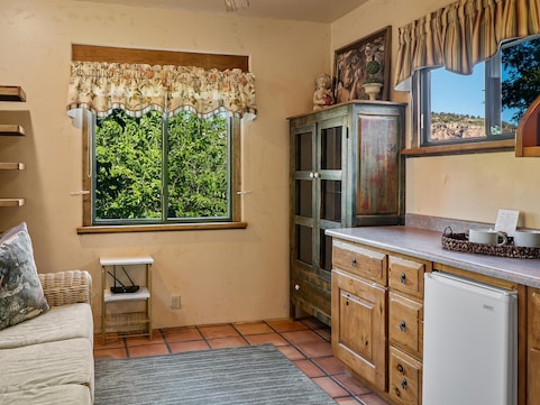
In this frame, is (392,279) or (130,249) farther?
(130,249)

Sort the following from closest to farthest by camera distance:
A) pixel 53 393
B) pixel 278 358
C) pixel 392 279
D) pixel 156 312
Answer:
pixel 53 393
pixel 392 279
pixel 278 358
pixel 156 312

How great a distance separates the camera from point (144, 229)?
4.23 meters

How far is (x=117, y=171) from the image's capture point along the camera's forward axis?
13.8 feet

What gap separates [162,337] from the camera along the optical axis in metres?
4.11

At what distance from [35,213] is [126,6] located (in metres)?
1.80

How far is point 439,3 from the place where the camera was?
3.36 metres

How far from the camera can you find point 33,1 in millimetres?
3927

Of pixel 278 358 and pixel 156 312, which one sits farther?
pixel 156 312

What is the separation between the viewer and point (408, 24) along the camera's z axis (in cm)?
360

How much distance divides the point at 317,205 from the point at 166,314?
5.07ft

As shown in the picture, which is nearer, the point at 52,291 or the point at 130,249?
the point at 52,291

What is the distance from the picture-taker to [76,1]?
4.02m

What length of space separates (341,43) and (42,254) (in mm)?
3045

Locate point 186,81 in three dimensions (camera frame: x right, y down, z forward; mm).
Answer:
(-681, -991, 4245)

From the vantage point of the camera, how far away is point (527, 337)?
193 cm

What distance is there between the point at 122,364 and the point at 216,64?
8.23 ft

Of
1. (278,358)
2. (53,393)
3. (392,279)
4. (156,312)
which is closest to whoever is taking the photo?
(53,393)

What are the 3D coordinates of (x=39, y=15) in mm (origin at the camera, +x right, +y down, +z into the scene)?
(-1773, -1444, 3944)

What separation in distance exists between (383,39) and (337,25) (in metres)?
0.82

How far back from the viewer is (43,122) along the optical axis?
13.0 feet

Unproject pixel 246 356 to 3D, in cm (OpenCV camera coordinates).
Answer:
(-17, 108, 367)

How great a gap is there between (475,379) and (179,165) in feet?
9.70
